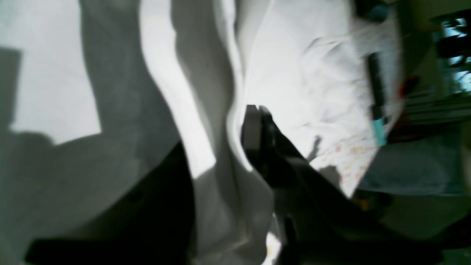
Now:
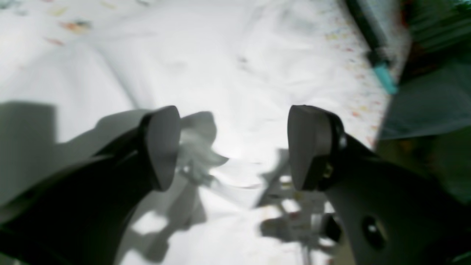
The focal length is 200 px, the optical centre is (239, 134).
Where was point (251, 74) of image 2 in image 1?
[294, 86]
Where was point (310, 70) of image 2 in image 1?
[333, 101]
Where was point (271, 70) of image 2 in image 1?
[308, 89]
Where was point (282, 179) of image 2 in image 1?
hidden
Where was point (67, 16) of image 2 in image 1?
out of view
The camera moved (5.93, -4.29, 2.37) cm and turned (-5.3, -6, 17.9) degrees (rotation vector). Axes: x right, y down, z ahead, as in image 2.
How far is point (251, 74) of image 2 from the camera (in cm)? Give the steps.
Same point in image 1: (294, 86)
Lens distortion: small
Corrected for the turn = (294, 86) rotated by (5.3, 6, -17.9) degrees = (297, 45)
Parallax in x = 297 - 251 = 46 px
Pixels from centre = 297 - 239 = 58 px
Depth = (focal length × move right - pixels from centre × move ahead) / parallax = (200 × 5.93 - 58 × 2.37) / 46 = (1186 - 137.46) / 46 = 1048.54 / 46 = 22.8 cm
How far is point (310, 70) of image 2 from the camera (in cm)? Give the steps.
Same point in image 1: (333, 101)
Lens distortion: small
Corrected for the turn = (333, 101) rotated by (5.3, 6, -17.9) degrees = (343, 46)
Parallax in x = 343 - 310 = 33 px
Pixels from centre = 343 - 239 = 104 px
Depth = (focal length × move right - pixels from centre × move ahead) / parallax = (200 × 5.93 - 104 × 2.37) / 33 = (1186 - 246.48) / 33 = 939.52 / 33 = 28.5 cm
